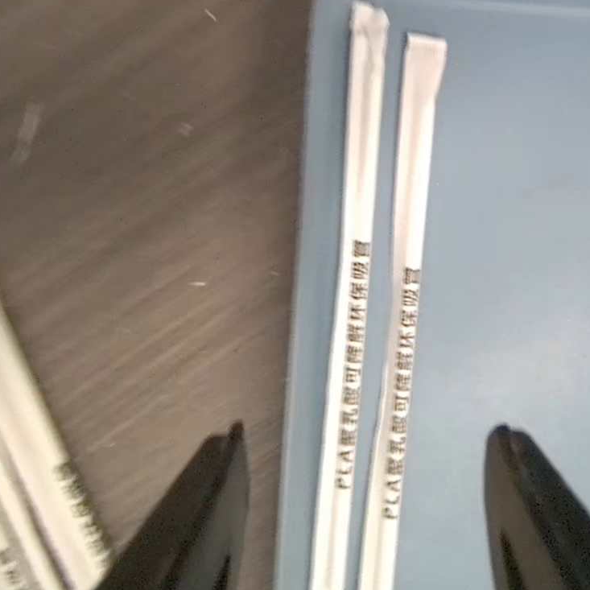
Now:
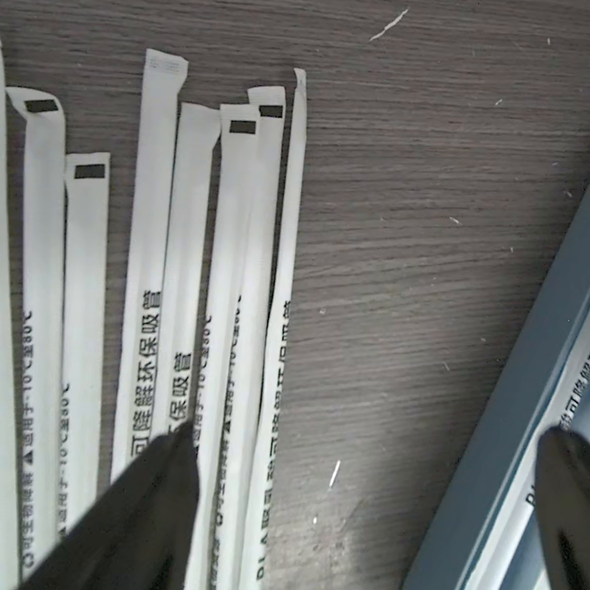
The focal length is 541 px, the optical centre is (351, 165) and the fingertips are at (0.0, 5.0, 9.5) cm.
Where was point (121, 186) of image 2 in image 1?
out of view
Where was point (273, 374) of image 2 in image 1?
[78, 530]
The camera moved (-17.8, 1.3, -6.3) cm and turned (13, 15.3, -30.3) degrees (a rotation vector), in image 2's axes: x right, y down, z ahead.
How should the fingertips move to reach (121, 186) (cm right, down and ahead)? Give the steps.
Same point in image 1: out of view, so can't triangulate
Depth by eye ≈ 19.7 cm
Right of the camera = (x − centre x) × depth ÷ focal length = (121 − 351) × 19.7 ÷ 541 = -8.4 cm
Down from the camera = (y − centre y) × depth ÷ focal length = (186 − 165) × 19.7 ÷ 541 = 0.8 cm
From the fingertips = (right, down, depth) − fingertips = (-8.4, 0.8, 19.7) − (0.0, 5.0, 9.5) = (-8.4, -4.2, 10.2) cm
Would closing now pinch that exact spot? no
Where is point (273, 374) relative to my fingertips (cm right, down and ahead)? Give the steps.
Same point in image 1: (78, 530)
Lens distortion: small
With the camera's turn undone = (78, 530) rotated by (-13, -15.3, 30.3) degrees = (-508, 534)
Parallax in x = -508 − 273 = -781 px
Pixels from centre = -508 − 351 = -859 px
Depth = (focal length × move right − pixels from centre × move ahead) ÷ parallax = (541 × (-17.8) − (-859) × (-6.3)) ÷ (-781) = (-9629.8 − 5411.7) ÷ (-781) = -15041.5 ÷ (-781) = 19.3 cm
Right of the camera ≈ -2.8 cm
Down from the camera ≈ 7.0 cm
From the fingertips = (right, down, depth) − fingertips = (-2.8, 7.0, 19.3) − (0.0, 5.0, 9.5) = (-2.8, 2.0, 9.8) cm
Would closing now pinch that exact spot? no
